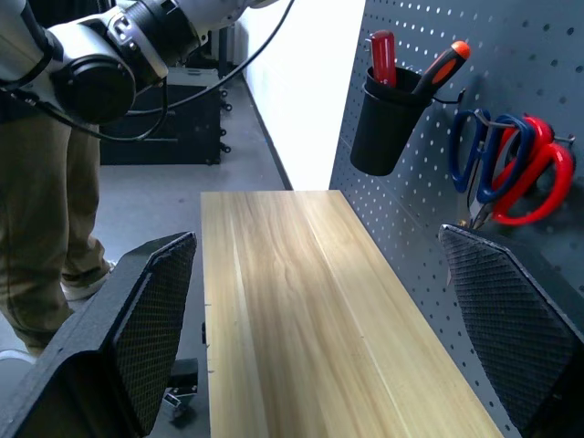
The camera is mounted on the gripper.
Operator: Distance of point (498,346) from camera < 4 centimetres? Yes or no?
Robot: No.
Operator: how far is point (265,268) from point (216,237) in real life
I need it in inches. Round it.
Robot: Around 4 inches.
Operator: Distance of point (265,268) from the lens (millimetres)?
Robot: Around 538 millimetres.
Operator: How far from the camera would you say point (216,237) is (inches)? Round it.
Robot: Around 23 inches.
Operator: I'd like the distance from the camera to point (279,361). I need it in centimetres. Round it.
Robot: Around 41 centimetres.
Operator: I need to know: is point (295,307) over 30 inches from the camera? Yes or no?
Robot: No.
